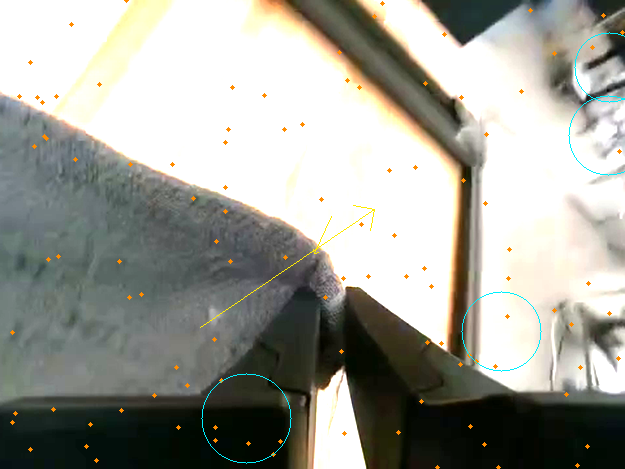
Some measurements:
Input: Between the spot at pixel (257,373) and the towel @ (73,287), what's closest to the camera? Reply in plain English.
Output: Going with the spot at pixel (257,373).
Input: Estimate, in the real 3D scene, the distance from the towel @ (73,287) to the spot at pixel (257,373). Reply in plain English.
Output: Looks like 148 mm.
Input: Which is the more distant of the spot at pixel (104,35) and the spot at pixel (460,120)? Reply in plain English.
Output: The spot at pixel (460,120) lies farther out.
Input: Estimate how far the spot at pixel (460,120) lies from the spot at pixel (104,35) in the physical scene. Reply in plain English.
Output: Somewhere around 364 mm.
